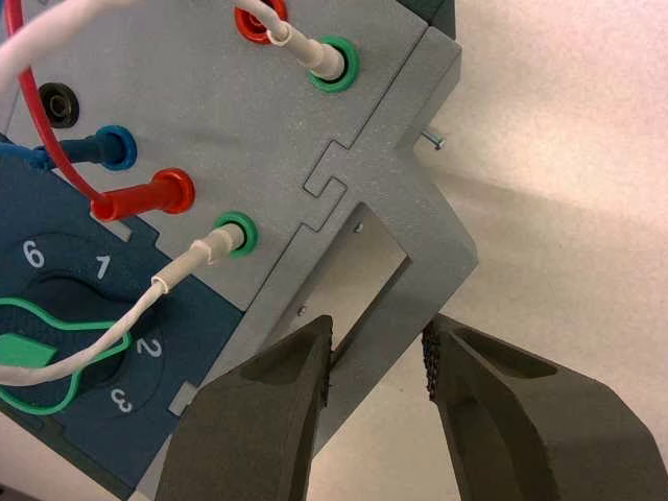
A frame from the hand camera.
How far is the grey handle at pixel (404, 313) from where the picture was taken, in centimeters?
12.4 centimeters

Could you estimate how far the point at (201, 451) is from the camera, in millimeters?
70 millimeters

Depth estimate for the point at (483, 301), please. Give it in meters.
0.205 meters

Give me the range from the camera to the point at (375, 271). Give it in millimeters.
218 millimeters

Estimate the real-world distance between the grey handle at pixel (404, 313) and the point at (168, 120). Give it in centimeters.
9.0 centimeters

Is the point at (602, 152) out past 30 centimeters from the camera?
no

